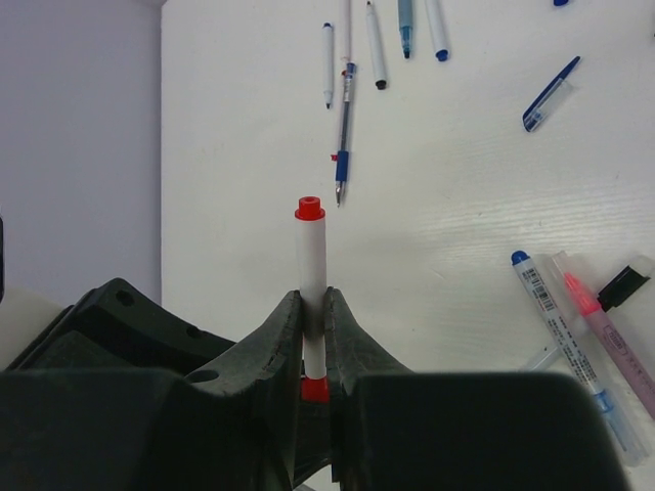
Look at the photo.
the blue plastic cap at x=519, y=256 separation from fingertips: 0.160 m
the pen at x=372, y=20 from gripper fingertips: 0.318 m
the stubby red plastic cap at x=310, y=210 camera depth: 0.124 m
